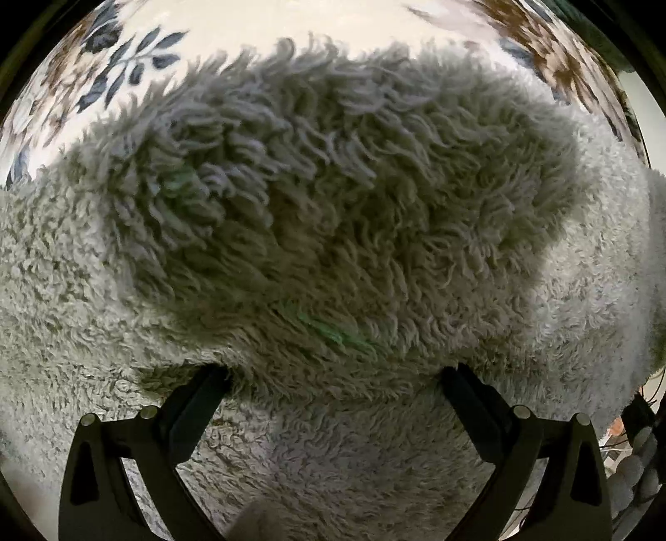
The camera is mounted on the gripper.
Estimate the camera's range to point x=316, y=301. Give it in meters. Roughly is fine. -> 0.08
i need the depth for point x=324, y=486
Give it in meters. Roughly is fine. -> 0.10
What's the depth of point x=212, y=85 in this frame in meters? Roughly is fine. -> 0.05
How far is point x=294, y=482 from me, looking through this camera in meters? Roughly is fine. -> 0.10
